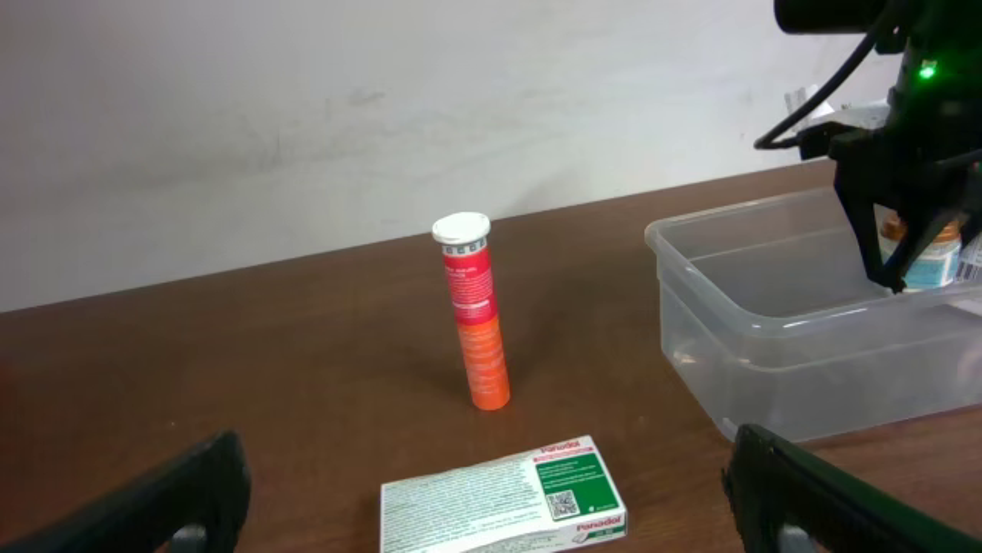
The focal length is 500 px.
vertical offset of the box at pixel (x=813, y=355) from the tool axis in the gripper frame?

Shift 7.0 centimetres down.

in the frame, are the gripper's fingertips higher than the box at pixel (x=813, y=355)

No.

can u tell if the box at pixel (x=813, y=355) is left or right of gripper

That's right.

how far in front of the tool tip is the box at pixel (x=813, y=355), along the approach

I'd say 13.2 centimetres.

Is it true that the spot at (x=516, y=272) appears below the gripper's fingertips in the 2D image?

No.

